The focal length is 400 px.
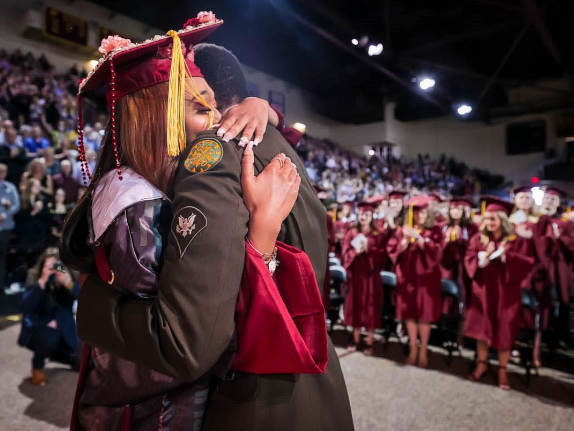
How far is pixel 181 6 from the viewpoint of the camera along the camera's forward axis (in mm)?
2983

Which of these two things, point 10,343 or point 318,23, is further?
point 318,23

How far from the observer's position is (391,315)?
5741 millimetres

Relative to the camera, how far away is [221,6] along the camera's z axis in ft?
9.87

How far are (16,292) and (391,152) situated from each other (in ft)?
72.5

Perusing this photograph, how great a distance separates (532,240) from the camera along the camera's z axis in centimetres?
477

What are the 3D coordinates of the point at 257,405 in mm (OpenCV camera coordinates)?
(-68, 420, 875)

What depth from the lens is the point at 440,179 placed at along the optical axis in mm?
21974

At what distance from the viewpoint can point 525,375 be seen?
4.67 m

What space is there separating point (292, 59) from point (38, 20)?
30.4ft

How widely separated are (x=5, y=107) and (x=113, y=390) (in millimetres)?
10080

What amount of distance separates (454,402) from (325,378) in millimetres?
3434

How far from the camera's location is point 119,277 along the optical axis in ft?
2.71

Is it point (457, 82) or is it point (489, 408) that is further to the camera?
point (457, 82)

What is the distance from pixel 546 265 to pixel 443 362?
6.21 feet

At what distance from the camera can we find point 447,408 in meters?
3.72

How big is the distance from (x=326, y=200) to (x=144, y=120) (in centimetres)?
773

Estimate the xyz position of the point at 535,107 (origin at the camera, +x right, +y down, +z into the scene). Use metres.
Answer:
(13.26, -5.84, 22.70)

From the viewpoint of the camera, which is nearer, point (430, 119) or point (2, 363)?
point (2, 363)

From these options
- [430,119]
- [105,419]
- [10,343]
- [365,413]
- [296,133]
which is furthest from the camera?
[430,119]

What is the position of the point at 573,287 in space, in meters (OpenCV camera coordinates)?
(4.00, 1.01, 5.97)

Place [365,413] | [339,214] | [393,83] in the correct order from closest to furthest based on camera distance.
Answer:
[365,413], [339,214], [393,83]

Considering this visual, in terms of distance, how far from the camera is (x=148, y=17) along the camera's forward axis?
31.2 ft
